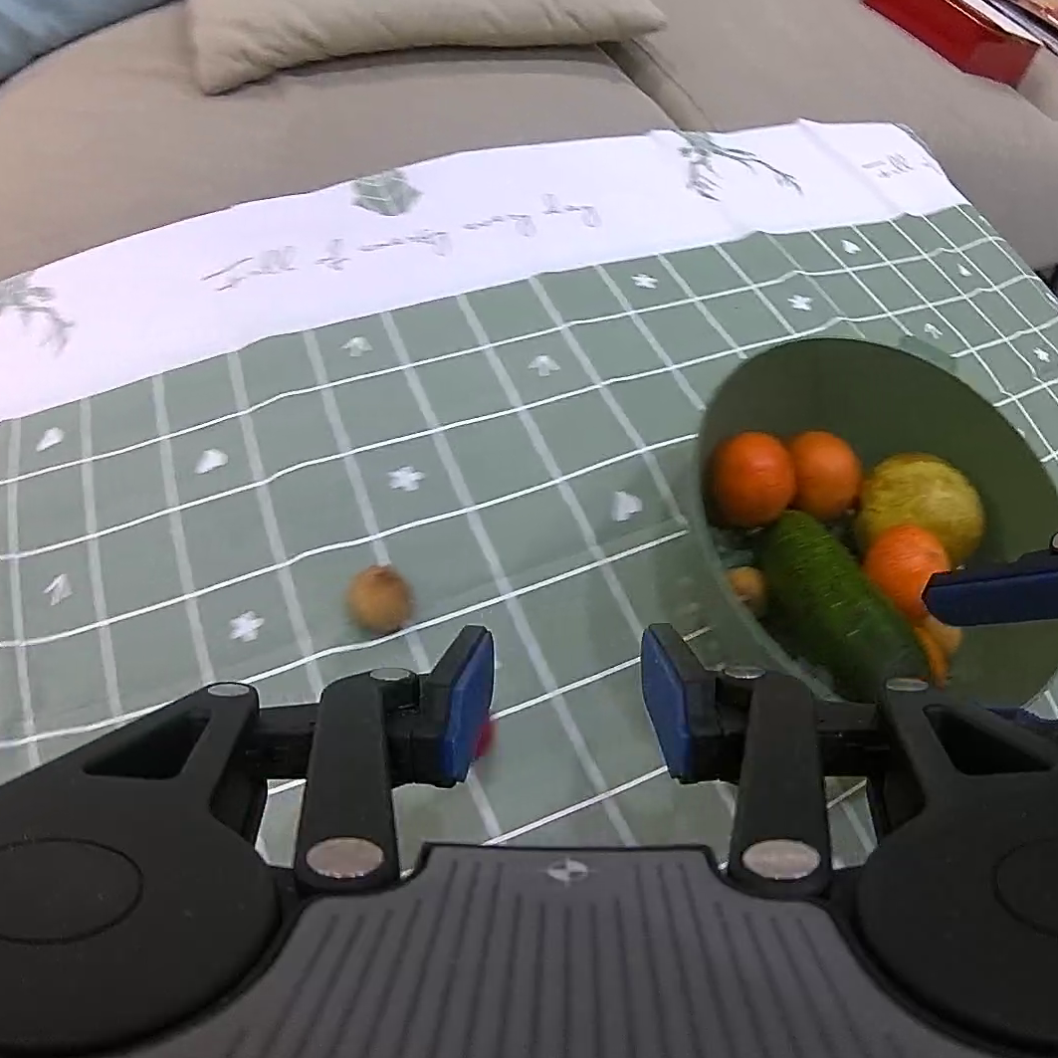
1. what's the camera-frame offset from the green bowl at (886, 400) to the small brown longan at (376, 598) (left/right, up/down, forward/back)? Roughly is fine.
24 centimetres left, 9 centimetres down and 5 centimetres back
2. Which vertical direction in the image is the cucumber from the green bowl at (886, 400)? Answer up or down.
down
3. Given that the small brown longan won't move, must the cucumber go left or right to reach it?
left
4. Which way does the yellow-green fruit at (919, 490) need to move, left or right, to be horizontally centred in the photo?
left
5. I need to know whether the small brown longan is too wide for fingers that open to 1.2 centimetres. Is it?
yes
